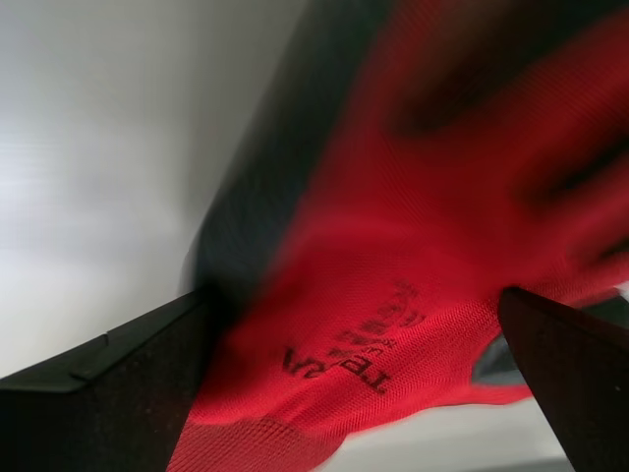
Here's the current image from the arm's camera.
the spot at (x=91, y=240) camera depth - 0.14m.
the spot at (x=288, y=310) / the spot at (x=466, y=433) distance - 0.27m.
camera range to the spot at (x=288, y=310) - 0.10m.
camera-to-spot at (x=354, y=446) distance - 0.26m.
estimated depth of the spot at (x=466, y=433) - 0.29m.
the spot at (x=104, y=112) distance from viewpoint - 0.12m.
